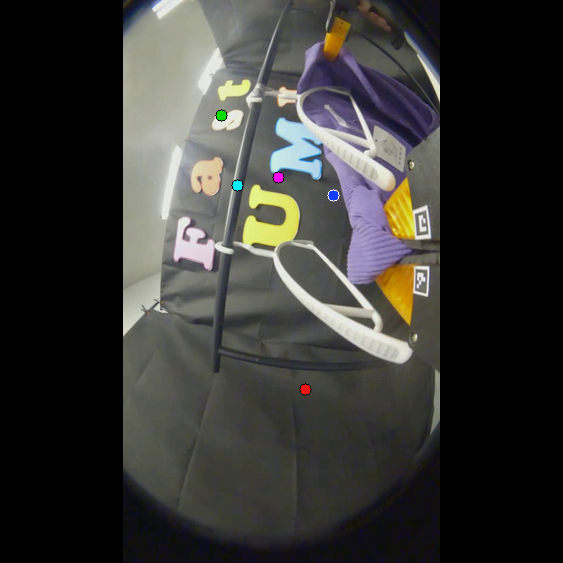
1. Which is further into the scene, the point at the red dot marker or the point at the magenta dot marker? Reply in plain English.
Looks like the point at the magenta dot marker.
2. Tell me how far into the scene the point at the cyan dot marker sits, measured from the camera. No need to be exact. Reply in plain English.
Its depth is about 24 cm.
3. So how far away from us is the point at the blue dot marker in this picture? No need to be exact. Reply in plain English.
The depth is 87 cm.
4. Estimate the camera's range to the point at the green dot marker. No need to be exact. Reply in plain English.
The depth is 83 cm.
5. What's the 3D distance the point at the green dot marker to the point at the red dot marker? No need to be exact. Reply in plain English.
Somewhere around 165 cm.
